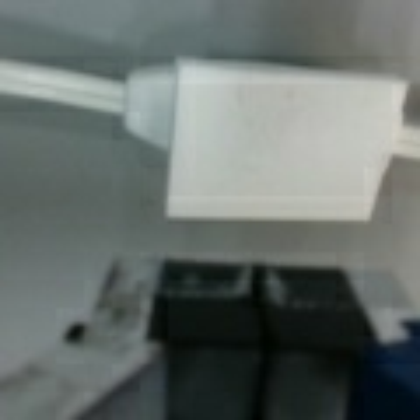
1. I'd like to know the width of the white inline switch.
[a] 18 mm
[b] 31 mm
[c] 53 mm
b
2. How long is the white inline switch, measured along its longest visible side?
[a] 48 mm
[b] 27 mm
a
